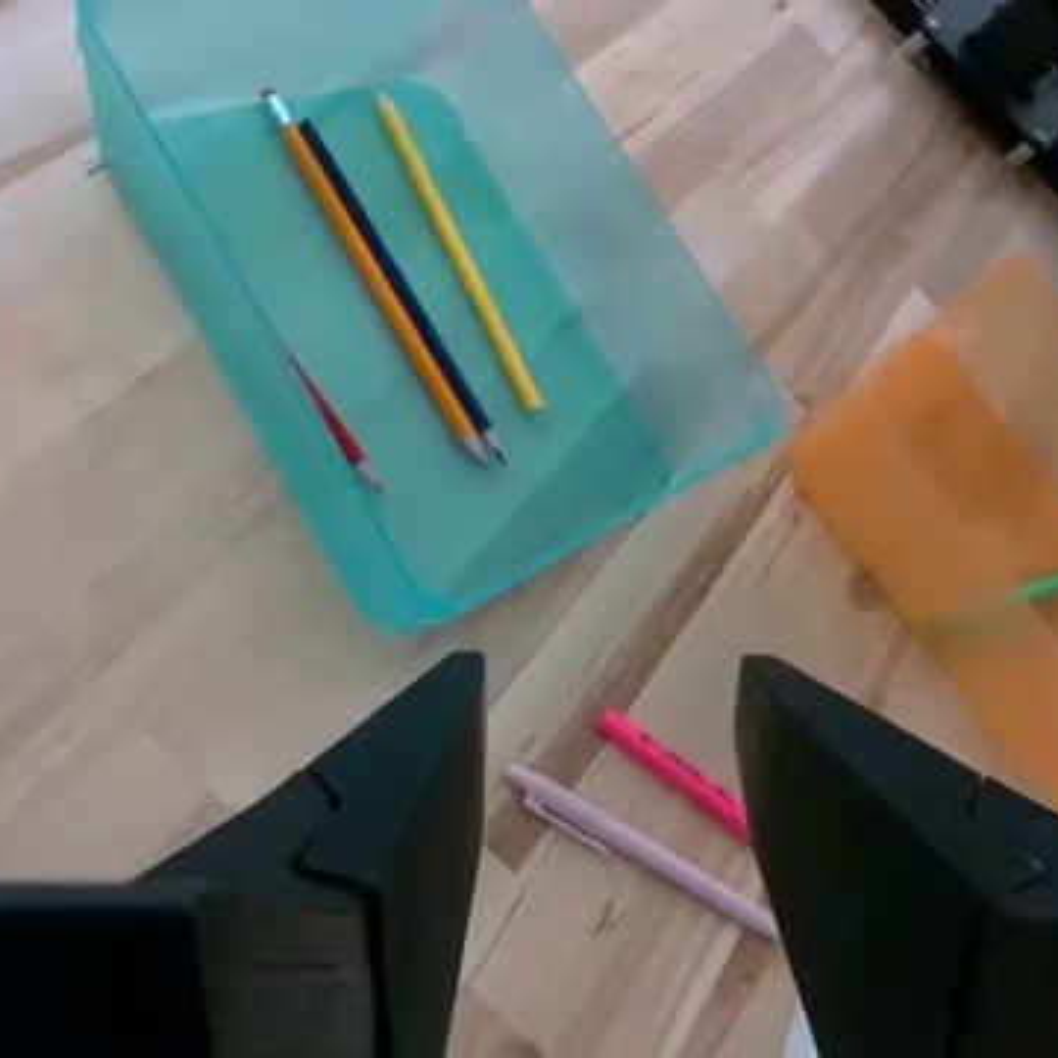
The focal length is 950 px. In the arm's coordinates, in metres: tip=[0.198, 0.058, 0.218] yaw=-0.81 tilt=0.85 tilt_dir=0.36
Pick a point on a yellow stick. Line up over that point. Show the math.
Yellow stick: at (454, 248)
Spot straight below the gripper: (275, 864)
Offset right in the image ≈ 0.047 m
Offset up in the image ≈ 0.264 m
Image right, in the arm's axes = (cos(yaw), sin(yaw)) = (cos(-0.81), sin(-0.81)) = (0.689, -0.724)
Image up, in the arm's axes = (-sin(yaw), cos(yaw)) = (0.724, 0.689)
Move = offset right * image right + offset up * image up = 0.047 * (0.689, -0.724) + 0.264 * (0.724, 0.689) = (0.224, 0.148) m
Goal = tip + move = (0.198, 0.058) + (0.224, 0.148) = (0.422, 0.206) m
Distance to move = sqrt(0.224^2 + 0.148^2) = 0.268 m
Already lined up (within 0.02 m)? 0.268 >= 0.02, so no
